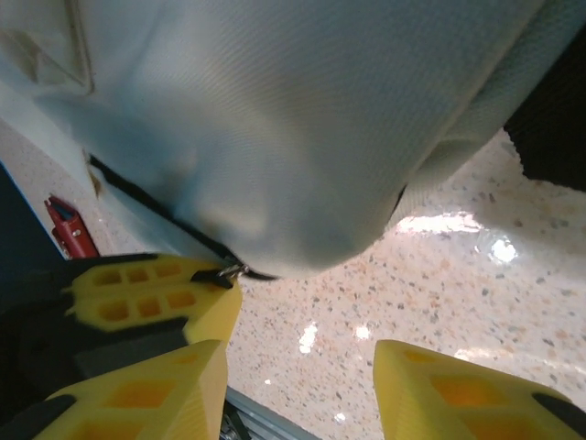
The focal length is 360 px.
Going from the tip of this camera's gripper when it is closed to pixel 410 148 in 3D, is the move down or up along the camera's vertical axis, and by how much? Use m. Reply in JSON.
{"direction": "up", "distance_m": 0.051}

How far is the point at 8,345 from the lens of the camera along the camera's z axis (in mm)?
108

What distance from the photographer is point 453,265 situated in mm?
113

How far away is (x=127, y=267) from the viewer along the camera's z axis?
0.473ft

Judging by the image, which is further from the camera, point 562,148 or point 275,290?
point 275,290

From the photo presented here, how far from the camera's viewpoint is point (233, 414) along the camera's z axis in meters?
0.351

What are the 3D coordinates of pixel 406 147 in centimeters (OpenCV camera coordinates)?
(2.4, -1.6, 7.6)

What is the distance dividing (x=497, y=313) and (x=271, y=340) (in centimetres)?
14.5

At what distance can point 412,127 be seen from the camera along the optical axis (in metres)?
0.073

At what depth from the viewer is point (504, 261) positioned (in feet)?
0.335

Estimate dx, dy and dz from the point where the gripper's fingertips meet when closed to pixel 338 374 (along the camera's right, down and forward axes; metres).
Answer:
(0.022, 0.047, 0.100)

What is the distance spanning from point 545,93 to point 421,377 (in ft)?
0.201

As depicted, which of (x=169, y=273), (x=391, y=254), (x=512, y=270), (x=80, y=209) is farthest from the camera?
(x=80, y=209)

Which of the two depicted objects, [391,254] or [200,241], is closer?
[391,254]

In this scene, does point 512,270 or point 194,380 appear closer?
point 194,380

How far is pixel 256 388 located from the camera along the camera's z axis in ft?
0.938

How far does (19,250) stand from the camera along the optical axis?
56.4cm

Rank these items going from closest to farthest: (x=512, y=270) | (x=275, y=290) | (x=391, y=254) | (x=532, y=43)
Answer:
(x=532, y=43) < (x=512, y=270) < (x=391, y=254) < (x=275, y=290)

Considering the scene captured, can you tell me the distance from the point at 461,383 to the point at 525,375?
0.214ft

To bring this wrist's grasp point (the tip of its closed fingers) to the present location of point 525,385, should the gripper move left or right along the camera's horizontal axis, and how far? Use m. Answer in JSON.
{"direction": "right", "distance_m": 0.042}

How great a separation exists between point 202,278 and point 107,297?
0.035 m

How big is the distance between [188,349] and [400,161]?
0.065m

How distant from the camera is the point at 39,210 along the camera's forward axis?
491 millimetres

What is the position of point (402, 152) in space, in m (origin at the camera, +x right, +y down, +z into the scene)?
(0.024, -0.015, 0.078)

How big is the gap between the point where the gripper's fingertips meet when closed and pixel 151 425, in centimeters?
4.4

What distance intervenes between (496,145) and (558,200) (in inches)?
0.76

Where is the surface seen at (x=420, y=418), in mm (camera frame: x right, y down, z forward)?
(21, 33, 60)
